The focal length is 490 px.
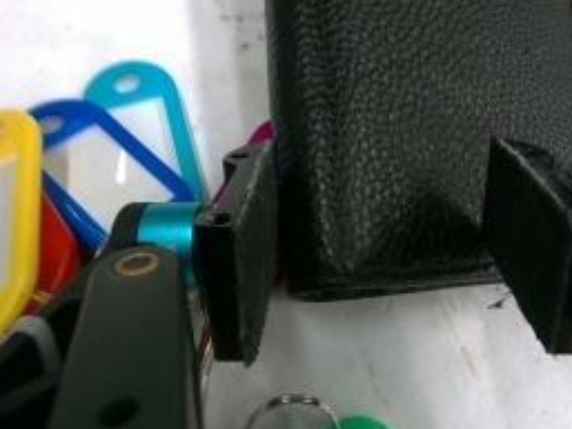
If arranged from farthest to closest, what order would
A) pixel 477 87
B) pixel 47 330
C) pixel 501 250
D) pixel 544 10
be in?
pixel 544 10
pixel 477 87
pixel 501 250
pixel 47 330

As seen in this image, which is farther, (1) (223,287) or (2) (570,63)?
(2) (570,63)

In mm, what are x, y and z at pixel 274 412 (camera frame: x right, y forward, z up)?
(-2, 98, -40)

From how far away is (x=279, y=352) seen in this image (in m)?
0.103

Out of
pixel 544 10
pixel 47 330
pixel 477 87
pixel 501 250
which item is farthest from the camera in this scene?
pixel 544 10

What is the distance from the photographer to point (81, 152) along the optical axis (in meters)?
0.108

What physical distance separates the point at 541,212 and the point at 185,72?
3.73 inches

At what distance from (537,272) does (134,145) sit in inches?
3.32

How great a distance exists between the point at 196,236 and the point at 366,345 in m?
0.054

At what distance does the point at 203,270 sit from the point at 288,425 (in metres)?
0.044

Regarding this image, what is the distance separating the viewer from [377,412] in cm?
10.1

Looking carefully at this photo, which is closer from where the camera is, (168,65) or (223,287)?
(223,287)

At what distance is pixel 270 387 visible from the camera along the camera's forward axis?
10.0 centimetres

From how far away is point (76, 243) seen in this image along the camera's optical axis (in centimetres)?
9.5

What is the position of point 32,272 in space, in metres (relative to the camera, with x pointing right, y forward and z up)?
(-0.040, 0.083, -0.009)

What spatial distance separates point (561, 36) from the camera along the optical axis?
5.01 inches

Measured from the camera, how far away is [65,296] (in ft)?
0.231

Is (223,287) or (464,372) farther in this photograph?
(464,372)

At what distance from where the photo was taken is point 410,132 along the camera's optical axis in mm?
100

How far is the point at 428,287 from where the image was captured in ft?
0.359

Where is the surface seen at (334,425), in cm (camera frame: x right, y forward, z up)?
(1.0, 9.6, -4.2)

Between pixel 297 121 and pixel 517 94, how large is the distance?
58 millimetres

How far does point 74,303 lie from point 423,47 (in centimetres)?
9.2
